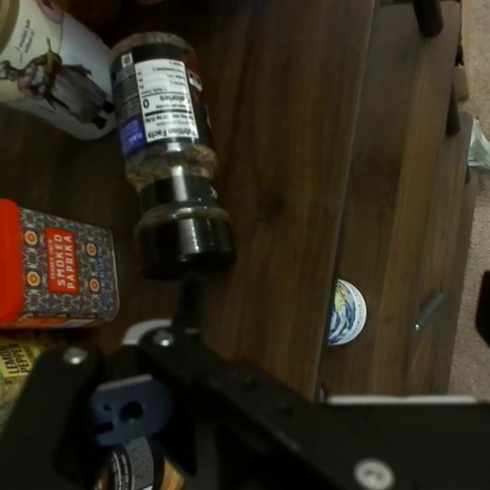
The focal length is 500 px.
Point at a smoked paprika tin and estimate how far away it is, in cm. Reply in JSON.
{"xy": [34, 274], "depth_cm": 26.0}
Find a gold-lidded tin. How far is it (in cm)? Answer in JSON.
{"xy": [3, 46], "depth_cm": 25.3}
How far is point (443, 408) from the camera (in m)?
0.095
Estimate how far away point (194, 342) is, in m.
0.119
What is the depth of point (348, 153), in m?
0.266
